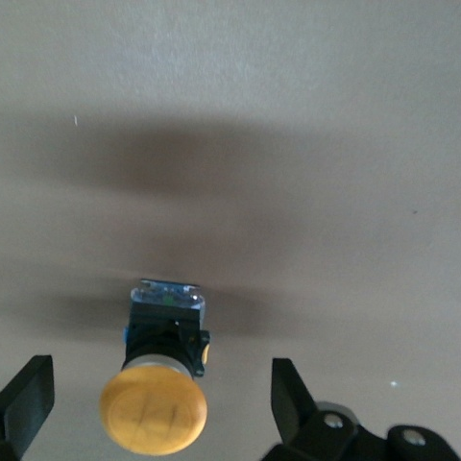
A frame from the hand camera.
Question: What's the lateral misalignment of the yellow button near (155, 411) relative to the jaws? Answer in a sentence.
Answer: Seen from the wrist camera, the yellow button near (155, 411) is offset from the fingertips by 2mm left.

